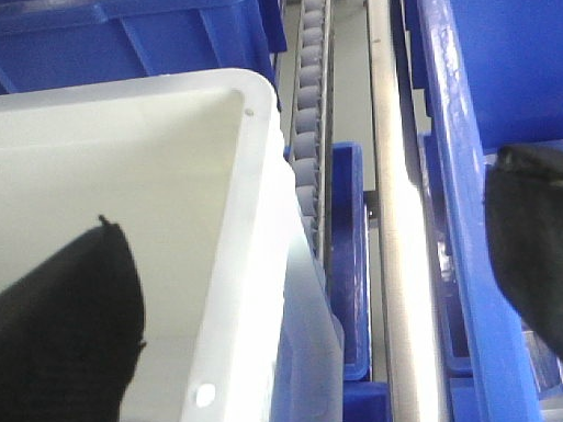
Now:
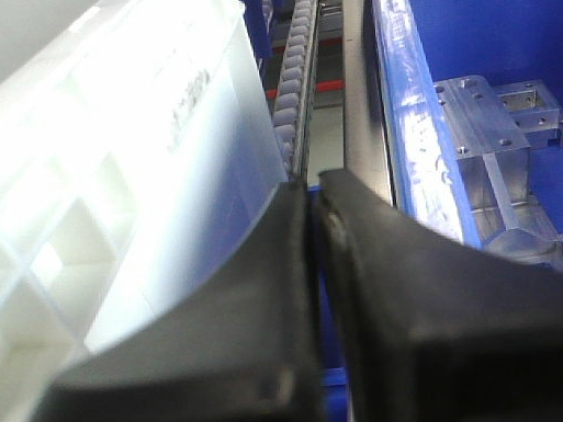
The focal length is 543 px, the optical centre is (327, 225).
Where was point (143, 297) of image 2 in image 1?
out of view
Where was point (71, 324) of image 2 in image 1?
out of view
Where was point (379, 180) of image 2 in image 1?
[428, 318]
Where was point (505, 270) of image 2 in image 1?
on the gripper
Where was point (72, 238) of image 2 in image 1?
out of view
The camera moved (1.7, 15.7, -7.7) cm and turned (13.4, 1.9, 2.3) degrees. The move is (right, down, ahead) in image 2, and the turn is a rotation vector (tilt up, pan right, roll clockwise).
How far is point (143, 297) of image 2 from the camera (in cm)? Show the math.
Match in image 1: out of view, so can't triangulate
Depth by eye ~ 19.6 cm
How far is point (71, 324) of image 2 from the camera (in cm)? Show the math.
Match in image 1: out of view, so can't triangulate
Depth by eye ~ 15.5 cm
